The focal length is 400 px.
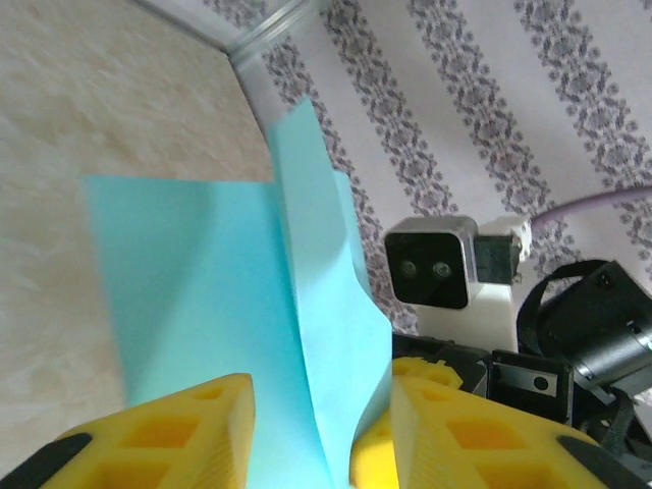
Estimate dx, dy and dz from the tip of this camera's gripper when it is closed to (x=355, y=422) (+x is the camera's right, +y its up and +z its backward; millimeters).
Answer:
(12, -26, -44)

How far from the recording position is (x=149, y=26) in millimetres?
533

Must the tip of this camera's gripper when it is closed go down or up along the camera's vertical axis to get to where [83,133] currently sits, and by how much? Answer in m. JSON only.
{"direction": "up", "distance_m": 0.138}

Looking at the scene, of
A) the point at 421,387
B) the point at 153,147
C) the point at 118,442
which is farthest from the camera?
the point at 153,147

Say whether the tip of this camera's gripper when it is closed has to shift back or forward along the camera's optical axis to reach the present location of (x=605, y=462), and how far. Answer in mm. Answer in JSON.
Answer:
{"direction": "back", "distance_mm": 36}

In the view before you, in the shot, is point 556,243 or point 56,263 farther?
point 556,243

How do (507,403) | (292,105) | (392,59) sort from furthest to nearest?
(292,105)
(392,59)
(507,403)

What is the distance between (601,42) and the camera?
0.566 metres

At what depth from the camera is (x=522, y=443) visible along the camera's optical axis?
0.210 ft

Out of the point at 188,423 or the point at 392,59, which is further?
the point at 392,59

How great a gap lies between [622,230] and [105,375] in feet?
2.272

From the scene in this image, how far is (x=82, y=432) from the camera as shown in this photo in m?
0.066

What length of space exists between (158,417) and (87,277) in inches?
11.05

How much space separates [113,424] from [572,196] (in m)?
0.689

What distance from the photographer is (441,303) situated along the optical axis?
0.661ft

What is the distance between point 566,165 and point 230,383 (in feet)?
2.189

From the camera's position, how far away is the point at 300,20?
28.78 inches

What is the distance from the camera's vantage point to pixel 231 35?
728mm

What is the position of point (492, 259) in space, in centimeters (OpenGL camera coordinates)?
(8.0, -0.5, -18.5)

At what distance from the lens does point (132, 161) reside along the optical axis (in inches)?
15.86

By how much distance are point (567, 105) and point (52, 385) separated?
2.315 ft

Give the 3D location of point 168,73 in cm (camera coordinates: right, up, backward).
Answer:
(-20.0, 23.1, -52.8)

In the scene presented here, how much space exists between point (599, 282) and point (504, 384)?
91mm

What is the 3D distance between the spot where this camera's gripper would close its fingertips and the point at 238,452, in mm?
23

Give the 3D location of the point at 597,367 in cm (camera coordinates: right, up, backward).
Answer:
(15.3, -6.6, -21.8)

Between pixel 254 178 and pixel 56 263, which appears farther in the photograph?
pixel 254 178

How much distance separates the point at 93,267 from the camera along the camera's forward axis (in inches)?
12.46
